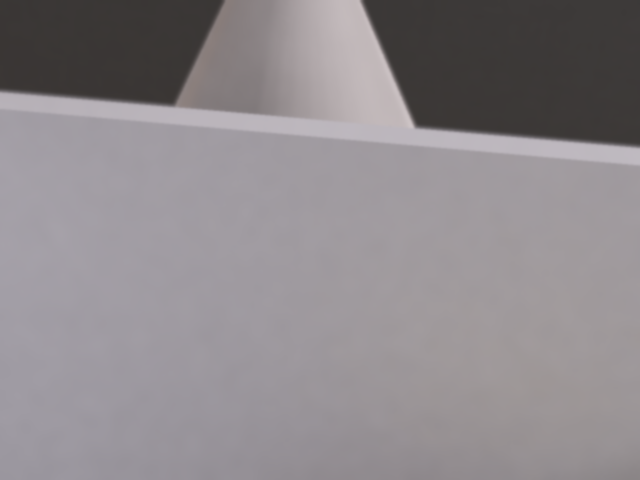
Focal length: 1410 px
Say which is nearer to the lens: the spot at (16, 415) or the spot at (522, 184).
The spot at (522, 184).
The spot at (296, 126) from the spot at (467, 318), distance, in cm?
Around 7.4 centimeters.
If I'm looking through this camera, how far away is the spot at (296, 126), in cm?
Around 36.3 centimeters.
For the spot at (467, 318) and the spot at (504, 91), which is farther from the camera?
The spot at (504, 91).
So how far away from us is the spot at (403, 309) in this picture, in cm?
Around 38.9 centimeters.
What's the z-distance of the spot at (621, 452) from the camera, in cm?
Around 41.1 centimeters.
